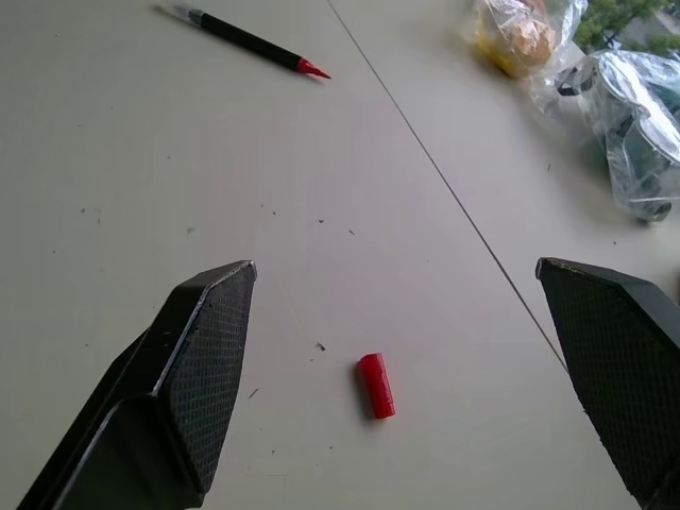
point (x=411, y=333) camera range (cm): 24.5
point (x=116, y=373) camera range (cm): 6.1
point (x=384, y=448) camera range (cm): 20.3
